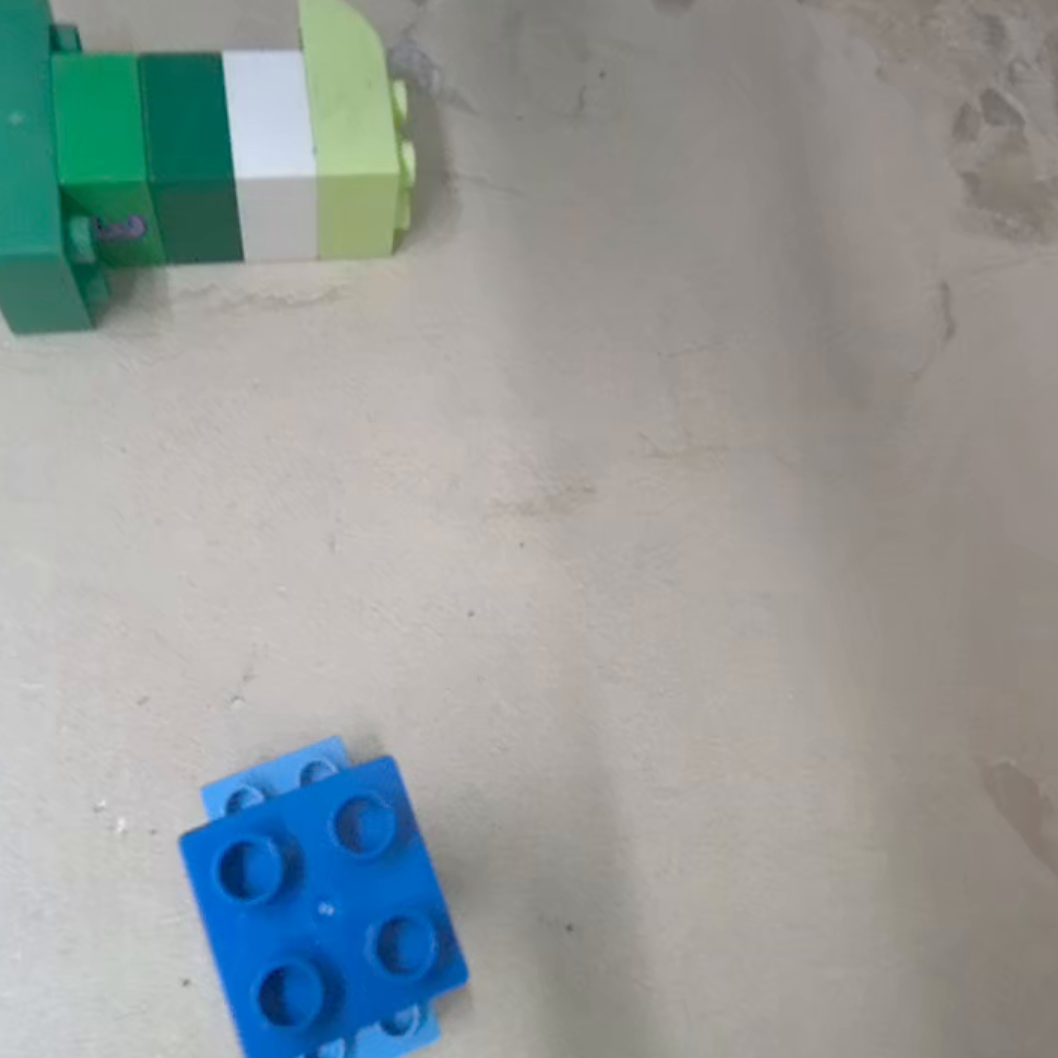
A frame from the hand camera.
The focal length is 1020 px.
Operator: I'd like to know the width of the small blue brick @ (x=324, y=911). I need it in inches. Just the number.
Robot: 1.2
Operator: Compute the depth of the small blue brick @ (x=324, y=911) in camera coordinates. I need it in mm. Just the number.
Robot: 137
